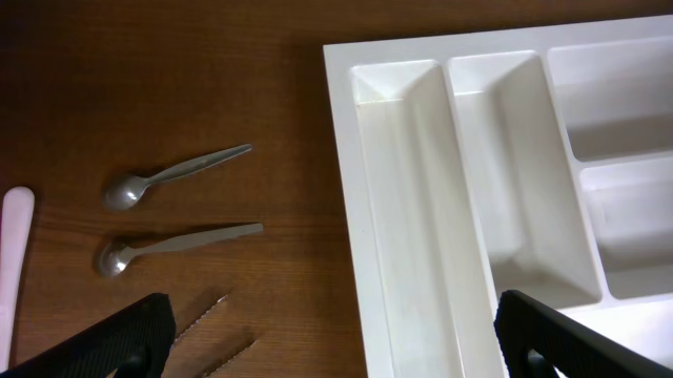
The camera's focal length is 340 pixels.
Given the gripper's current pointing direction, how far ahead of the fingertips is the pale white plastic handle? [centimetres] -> Roughly 16.9 cm.
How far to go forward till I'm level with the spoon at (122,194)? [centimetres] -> Roughly 17.5 cm.
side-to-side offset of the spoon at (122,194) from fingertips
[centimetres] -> Left 17.5 cm.
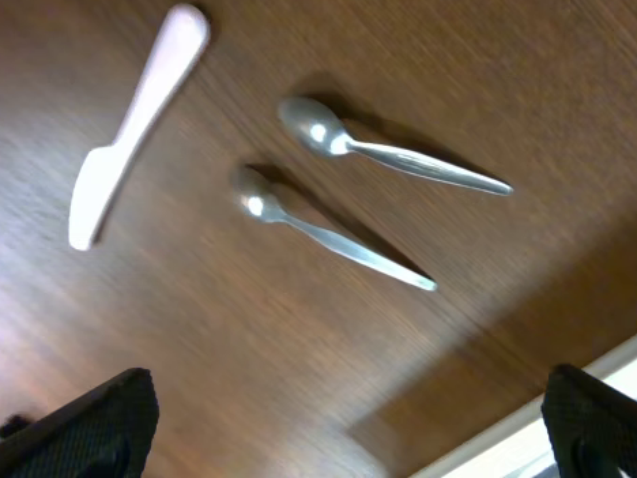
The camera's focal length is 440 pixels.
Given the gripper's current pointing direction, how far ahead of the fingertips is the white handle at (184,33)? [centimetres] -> Roughly 18.4 cm.
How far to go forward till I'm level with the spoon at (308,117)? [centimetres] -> Roughly 16.8 cm.
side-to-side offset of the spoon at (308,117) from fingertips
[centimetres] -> Left 2.4 cm.
